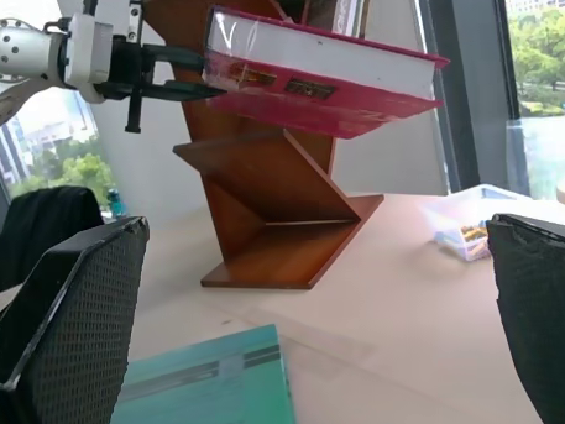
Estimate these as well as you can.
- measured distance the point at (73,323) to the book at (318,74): 295mm
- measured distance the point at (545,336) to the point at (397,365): 306mm
